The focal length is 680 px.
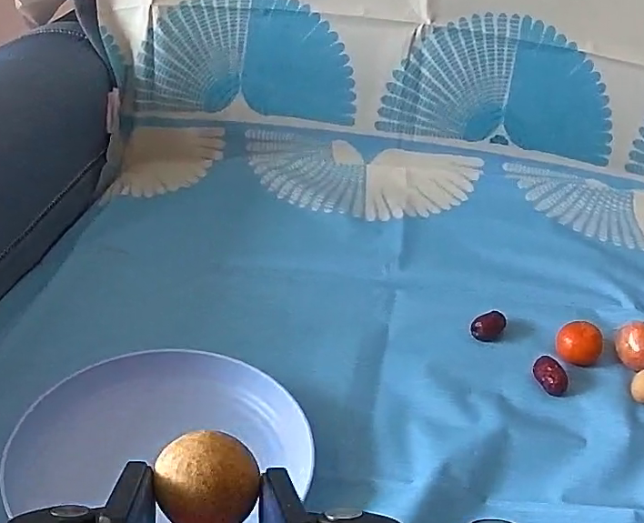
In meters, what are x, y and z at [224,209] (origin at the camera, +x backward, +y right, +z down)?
(-0.709, -0.102, -0.055)

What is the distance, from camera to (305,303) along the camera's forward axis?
1.888 feet

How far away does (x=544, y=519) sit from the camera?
38.8 centimetres

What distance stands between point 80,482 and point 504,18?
2.070ft

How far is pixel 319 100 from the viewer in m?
0.778

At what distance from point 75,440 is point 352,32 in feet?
1.756

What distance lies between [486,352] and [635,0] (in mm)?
459

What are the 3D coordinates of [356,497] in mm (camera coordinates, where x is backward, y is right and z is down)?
(-401, 24, 144)

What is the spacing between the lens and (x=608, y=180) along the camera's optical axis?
0.747 m

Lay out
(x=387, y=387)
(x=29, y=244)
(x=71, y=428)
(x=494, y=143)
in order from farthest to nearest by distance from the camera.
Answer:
(x=494, y=143) → (x=29, y=244) → (x=387, y=387) → (x=71, y=428)

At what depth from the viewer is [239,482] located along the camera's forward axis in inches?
5.11

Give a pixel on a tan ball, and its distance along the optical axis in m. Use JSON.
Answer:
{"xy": [206, 483], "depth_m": 0.128}

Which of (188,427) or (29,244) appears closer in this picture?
(188,427)

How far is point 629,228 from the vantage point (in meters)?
0.673

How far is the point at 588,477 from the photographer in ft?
1.360

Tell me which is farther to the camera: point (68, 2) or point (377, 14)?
point (68, 2)

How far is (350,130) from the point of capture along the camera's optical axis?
787 mm

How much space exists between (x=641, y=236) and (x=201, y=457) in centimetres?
64.5
